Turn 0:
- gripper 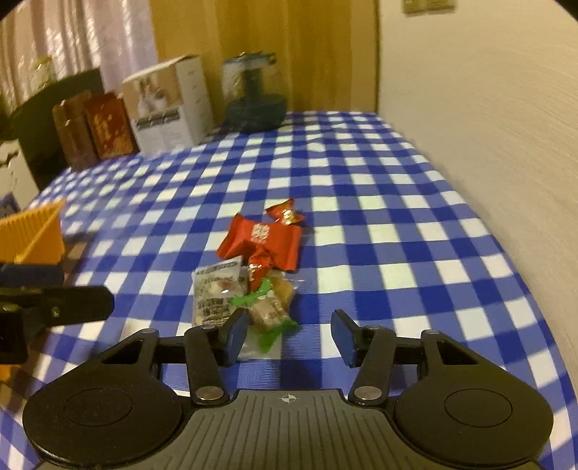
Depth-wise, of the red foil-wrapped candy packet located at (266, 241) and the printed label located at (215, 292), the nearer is the printed label.
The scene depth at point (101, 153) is 51.2 centimeters.
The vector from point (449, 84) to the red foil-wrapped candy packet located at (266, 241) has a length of 32.7 centimeters.
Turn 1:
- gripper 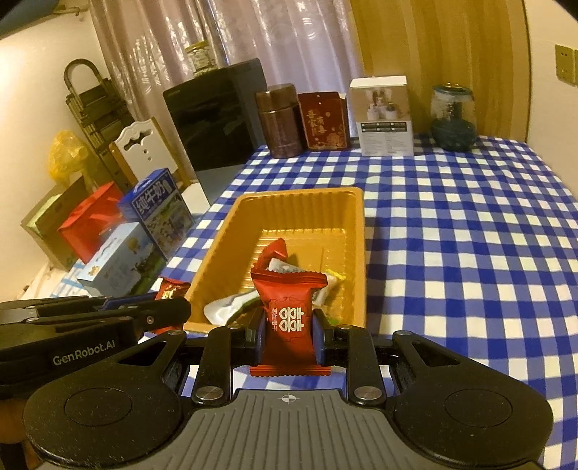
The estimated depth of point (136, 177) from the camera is 123.1 centimeters.
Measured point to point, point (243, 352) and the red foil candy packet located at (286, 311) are 4.5 centimeters apart.
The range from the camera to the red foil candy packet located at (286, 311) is 13.4 centimeters.
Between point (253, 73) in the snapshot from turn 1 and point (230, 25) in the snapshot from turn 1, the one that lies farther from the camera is point (230, 25) in the snapshot from turn 1.
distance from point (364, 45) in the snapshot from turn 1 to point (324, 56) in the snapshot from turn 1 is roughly 88.8 centimeters
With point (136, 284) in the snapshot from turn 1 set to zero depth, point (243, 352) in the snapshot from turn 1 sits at -71.1 centimeters.
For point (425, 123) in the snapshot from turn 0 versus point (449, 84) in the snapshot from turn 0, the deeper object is point (425, 123) in the snapshot from turn 0.
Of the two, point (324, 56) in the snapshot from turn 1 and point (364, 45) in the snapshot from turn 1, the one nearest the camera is point (364, 45) in the snapshot from turn 1.
